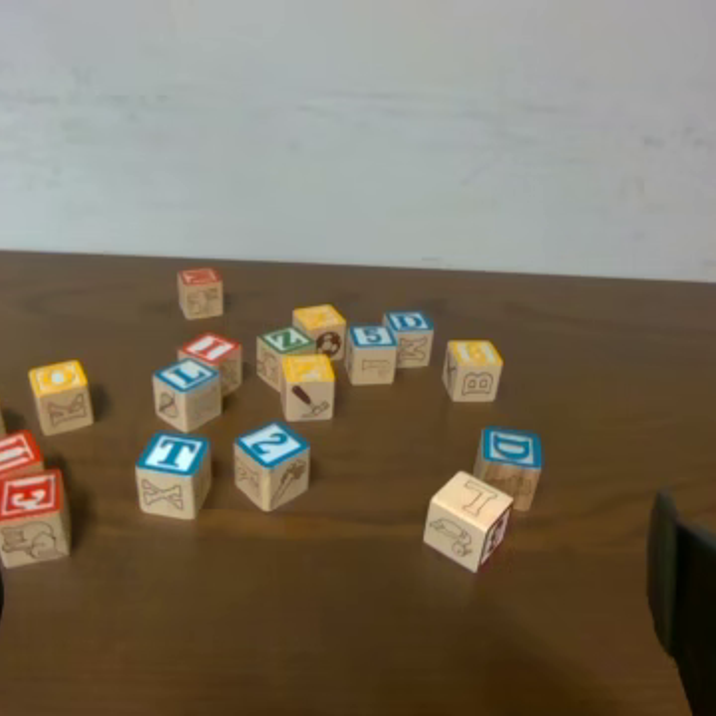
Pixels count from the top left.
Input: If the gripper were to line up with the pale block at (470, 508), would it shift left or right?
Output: Right.
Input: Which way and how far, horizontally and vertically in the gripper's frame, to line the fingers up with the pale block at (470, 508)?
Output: Right 7.0 cm and down 12.2 cm.
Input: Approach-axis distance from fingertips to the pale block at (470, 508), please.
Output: 17.7 cm.
